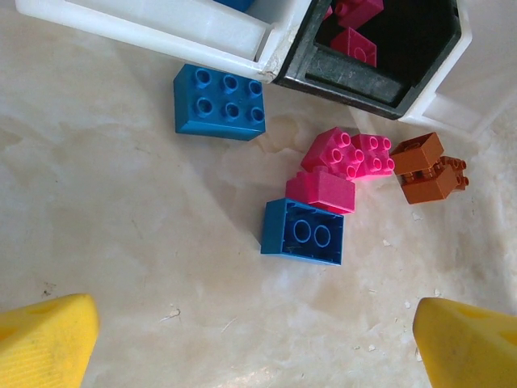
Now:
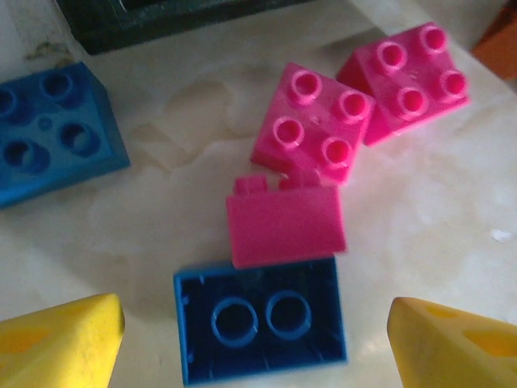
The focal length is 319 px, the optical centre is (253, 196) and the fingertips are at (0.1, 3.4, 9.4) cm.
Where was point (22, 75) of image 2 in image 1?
[245, 76]
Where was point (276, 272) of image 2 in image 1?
[319, 216]
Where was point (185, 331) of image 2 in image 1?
[284, 226]
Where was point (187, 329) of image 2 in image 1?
[285, 225]
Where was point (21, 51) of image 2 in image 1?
[261, 69]
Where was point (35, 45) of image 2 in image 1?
[267, 70]
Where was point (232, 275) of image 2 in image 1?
[305, 209]
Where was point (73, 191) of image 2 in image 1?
[217, 141]
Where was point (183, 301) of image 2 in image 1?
[286, 211]
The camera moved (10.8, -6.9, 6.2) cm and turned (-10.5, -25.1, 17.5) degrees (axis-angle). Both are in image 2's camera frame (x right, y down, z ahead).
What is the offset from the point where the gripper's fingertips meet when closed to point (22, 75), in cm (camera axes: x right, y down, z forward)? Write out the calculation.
Same point in image 1: (245, 76)
Lens distortion: small
Without the rotation = (245, 76) rotated by (10.5, 25.1, -17.5) degrees = (343, -21)
Shift in x = 343 - 22 = 321 px
Pixels from centre = 343 - 253 = 90 px
Depth = (focal length * move right - pixels from centre * move ahead) / shift = (319 * 10.8 - 90 * 6.2) / 321 = (3445.2 - 558) / 321 = 2887.2 / 321 = 9.0 cm
Right of the camera = (x - centre x) * depth / focal length = (22 - 253) * 9.0 / 319 = -6.5 cm
Down from the camera = (y - centre y) * depth / focal length = (75 - 196) * 9.0 / 319 = -3.4 cm
Offset = (right, down, depth) - fingertips = (-6.5, -3.4, 9.0) - (0.1, 3.4, 9.4) = (-6.6, -6.8, -0.4) cm
Would the fingertips close on that exact spot? no
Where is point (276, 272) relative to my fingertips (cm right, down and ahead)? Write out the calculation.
Same point in image 1: (319, 216)
Lens distortion: small
Without the rotation = (319, 216) rotated by (10.5, 25.1, -17.5) degrees = (485, 104)
Shift in x = 485 - 276 = 209 px
Pixels from centre = 485 - 253 = 232 px
Depth = (focal length * move right - pixels from centre * move ahead) / shift = (319 * 10.8 - 232 * 6.2) / 209 = (3445.2 - 1438.4) / 209 = 2006.8 / 209 = 9.6 cm
Right of the camera = (x - centre x) * depth / focal length = (276 - 253) * 9.6 / 319 = 0.7 cm
Down from the camera = (y - centre y) * depth / focal length = (272 - 196) * 9.6 / 319 = 2.3 cm
Offset = (right, down, depth) - fingertips = (0.7, 2.3, 9.6) - (0.1, 3.4, 9.4) = (0.6, -1.1, 0.2) cm
Would the fingertips close on that exact spot? maybe
